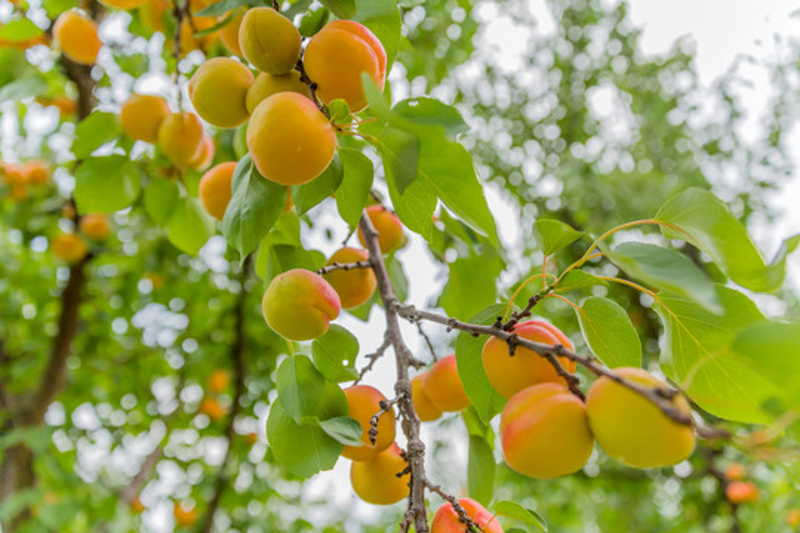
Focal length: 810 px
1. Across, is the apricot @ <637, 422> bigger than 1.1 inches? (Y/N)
Y
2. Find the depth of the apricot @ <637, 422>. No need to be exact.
11 inches
